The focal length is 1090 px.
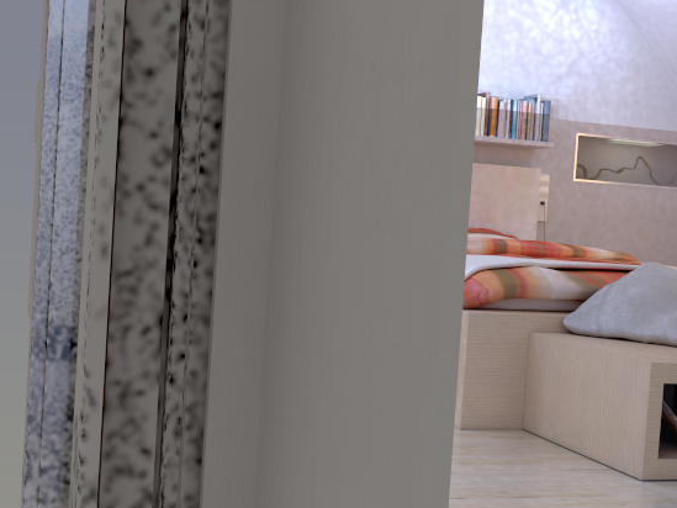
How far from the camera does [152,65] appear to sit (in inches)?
41.2

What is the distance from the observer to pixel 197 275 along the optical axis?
3.53ft

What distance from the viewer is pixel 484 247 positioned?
5401 mm

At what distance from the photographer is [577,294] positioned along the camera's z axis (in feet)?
11.5

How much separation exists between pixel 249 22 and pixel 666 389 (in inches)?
107

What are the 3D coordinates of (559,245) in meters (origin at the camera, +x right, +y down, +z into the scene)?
(1.13, -0.04, 5.60)

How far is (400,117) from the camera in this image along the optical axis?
75cm

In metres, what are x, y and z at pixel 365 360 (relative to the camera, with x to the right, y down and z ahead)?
(0.02, 0.08, 0.79)

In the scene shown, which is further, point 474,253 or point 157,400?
point 474,253

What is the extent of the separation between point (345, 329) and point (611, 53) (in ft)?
20.9

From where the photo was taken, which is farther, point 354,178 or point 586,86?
point 586,86

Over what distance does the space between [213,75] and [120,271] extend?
0.69 ft

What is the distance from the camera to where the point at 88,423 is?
99 cm

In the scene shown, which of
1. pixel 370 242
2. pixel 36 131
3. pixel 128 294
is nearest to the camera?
pixel 370 242

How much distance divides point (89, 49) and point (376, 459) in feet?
4.36

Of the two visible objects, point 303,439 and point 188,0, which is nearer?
point 303,439

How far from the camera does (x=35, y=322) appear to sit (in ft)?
6.24

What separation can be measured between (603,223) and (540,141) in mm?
776

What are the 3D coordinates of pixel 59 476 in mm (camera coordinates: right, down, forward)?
(-491, 393, 1925)

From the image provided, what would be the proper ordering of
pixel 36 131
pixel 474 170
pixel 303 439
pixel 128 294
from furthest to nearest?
1. pixel 474 170
2. pixel 36 131
3. pixel 128 294
4. pixel 303 439

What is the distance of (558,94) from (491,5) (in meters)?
0.69

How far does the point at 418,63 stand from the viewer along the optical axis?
28.4 inches

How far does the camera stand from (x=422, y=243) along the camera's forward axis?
700 mm
